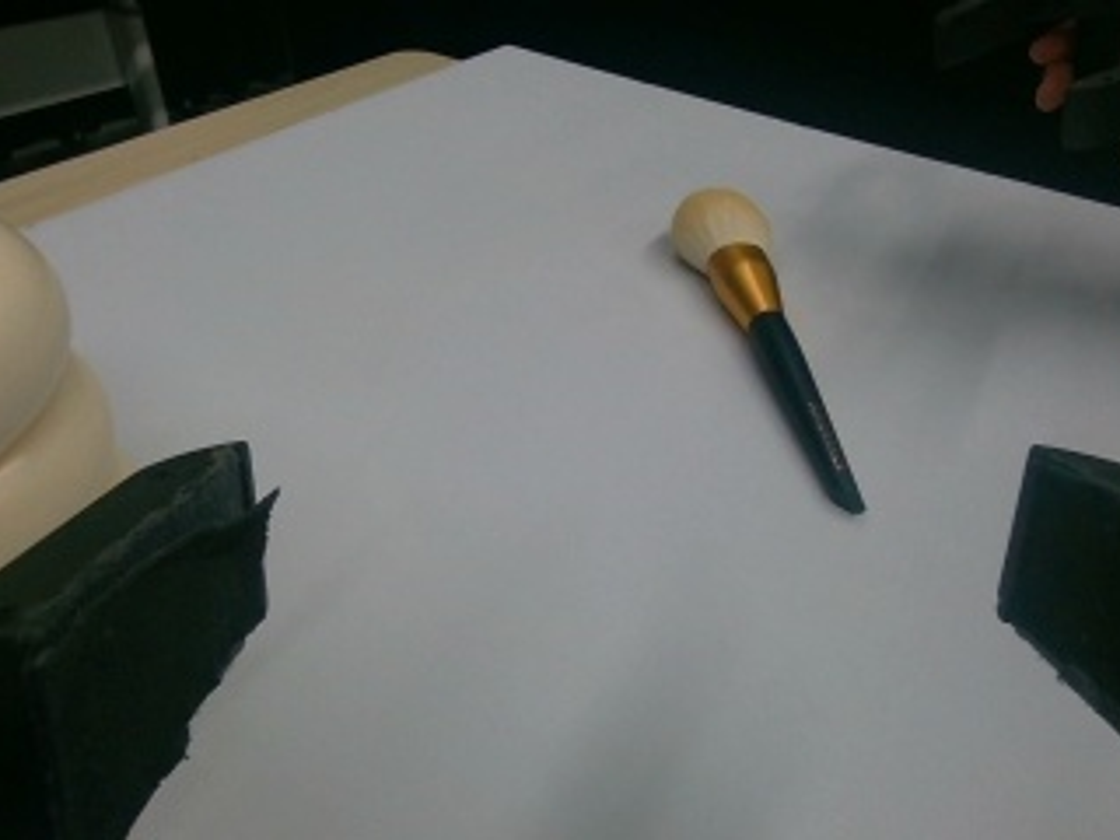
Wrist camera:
<question>Tell me the distance between the camera and the gold ferrule at pixel (740,271).
A. 329 mm
B. 153 mm</question>
<answer>A.</answer>
<question>Estimate the gold ferrule at pixel (740,271)'s real width, not how big it looks in the image.
A. 6 mm
B. 3 mm
C. 12 mm
D. 26 mm</question>
<answer>D.</answer>
<question>Find the real distance, not the image one, between the makeup brush at pixel (719,225) and the gold ferrule at pixel (740,271).
A. 14 mm
B. 29 mm
C. 7 mm
D. 60 mm</question>
<answer>B.</answer>
